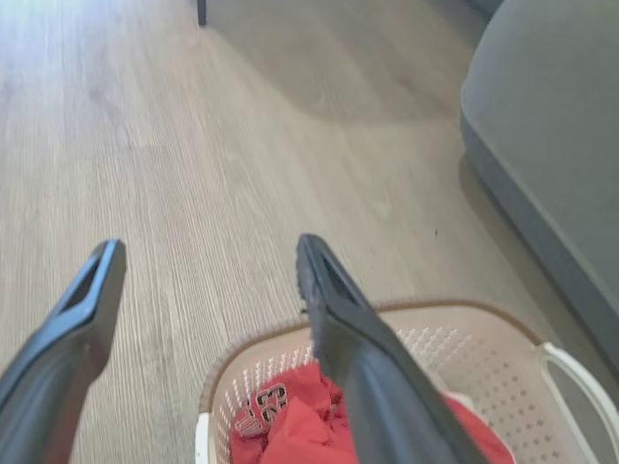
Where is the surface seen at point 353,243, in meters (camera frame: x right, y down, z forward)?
(0.058, 0.014, 0.623)

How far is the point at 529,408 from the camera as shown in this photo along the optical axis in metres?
0.423

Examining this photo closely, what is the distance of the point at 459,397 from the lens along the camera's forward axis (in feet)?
1.552

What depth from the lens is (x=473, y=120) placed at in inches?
23.16

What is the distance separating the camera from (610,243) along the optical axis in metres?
0.462

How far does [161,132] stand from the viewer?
69.7cm

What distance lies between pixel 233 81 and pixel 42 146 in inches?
14.25

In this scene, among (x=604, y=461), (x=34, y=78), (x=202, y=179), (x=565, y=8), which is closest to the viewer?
(x=604, y=461)

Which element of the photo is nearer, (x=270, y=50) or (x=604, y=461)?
(x=604, y=461)

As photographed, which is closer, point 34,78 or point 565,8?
point 565,8

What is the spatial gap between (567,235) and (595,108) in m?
0.134

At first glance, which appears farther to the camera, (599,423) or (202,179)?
(202,179)

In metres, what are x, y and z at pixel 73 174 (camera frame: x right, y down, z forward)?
(-0.379, -0.092, 0.637)

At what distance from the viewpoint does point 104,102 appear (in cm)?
72.5

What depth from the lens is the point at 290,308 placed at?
56.0 centimetres

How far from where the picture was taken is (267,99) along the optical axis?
0.760 meters

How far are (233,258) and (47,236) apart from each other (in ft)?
0.907

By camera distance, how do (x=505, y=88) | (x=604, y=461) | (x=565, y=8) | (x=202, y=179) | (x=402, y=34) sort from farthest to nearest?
(x=402, y=34), (x=202, y=179), (x=505, y=88), (x=565, y=8), (x=604, y=461)

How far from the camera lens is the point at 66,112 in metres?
0.702

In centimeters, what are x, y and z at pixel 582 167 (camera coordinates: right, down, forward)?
(26.3, -6.4, 46.9)

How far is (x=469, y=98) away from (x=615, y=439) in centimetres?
39.4

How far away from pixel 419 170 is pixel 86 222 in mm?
514

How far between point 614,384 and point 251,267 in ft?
1.423
